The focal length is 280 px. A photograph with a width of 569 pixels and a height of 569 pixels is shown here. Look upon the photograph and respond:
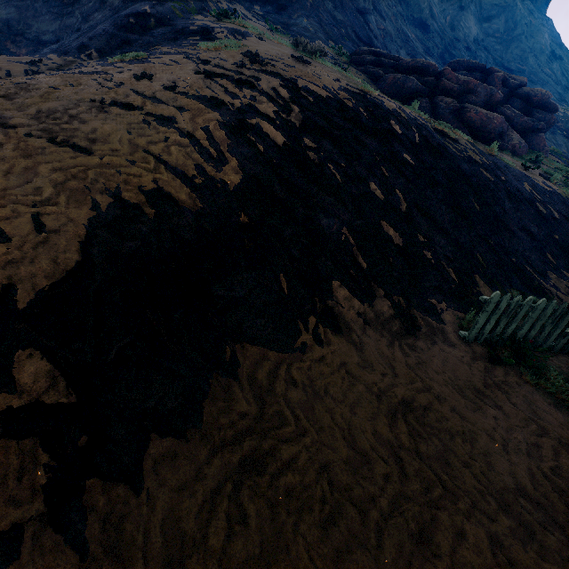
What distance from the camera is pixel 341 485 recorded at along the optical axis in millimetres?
2385

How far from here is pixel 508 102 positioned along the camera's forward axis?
18438mm

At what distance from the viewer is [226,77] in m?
6.92

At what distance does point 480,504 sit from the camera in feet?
8.16

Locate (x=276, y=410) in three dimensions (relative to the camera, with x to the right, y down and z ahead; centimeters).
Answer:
(-9, 128, 290)

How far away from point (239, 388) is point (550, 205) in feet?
46.5

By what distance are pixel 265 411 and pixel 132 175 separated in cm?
312

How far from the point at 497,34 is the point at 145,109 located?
5958 cm

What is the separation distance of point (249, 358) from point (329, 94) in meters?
7.99

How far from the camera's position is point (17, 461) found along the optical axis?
1.62 metres

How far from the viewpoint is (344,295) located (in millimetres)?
4531

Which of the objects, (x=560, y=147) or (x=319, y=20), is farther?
(x=560, y=147)

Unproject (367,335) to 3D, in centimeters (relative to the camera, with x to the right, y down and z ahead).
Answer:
(124, 76, 423)

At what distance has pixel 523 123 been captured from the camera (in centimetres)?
1703

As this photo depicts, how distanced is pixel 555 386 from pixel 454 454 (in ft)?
8.97

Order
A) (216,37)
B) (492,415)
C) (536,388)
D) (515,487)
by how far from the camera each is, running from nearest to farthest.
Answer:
1. (515,487)
2. (492,415)
3. (536,388)
4. (216,37)

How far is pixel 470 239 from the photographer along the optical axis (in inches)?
296

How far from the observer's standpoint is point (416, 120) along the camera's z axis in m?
9.45

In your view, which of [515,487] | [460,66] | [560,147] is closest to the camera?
[515,487]

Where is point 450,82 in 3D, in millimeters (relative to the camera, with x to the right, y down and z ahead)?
(8970, -10942, 15391)

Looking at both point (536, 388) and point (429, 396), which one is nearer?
point (429, 396)

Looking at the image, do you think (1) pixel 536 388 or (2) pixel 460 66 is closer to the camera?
(1) pixel 536 388

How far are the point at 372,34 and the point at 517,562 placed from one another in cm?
3245
